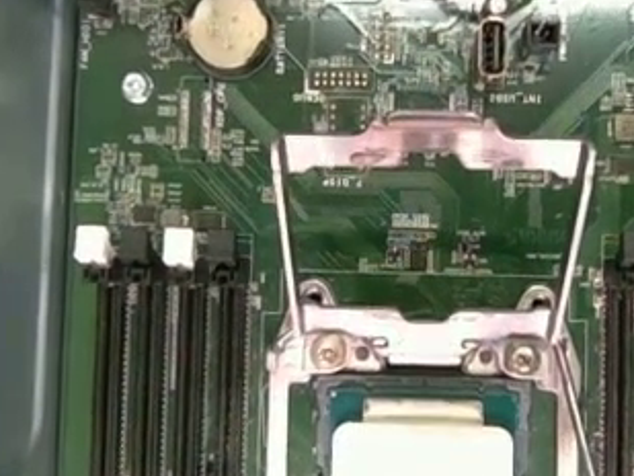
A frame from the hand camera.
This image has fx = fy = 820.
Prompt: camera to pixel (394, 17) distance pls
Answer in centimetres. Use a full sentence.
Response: Pixel (394, 17) has a depth from the camera of 20.2 centimeters.

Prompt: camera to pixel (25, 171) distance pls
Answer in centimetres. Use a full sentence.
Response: Pixel (25, 171) has a depth from the camera of 19.4 centimeters.

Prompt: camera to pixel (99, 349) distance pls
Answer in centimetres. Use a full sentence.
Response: Pixel (99, 349) has a depth from the camera of 20.4 centimeters.

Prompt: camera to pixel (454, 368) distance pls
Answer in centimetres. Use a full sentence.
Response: Pixel (454, 368) has a depth from the camera of 19.6 centimeters.

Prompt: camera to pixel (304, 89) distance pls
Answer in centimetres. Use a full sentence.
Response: Pixel (304, 89) has a depth from the camera of 20.4 centimeters.

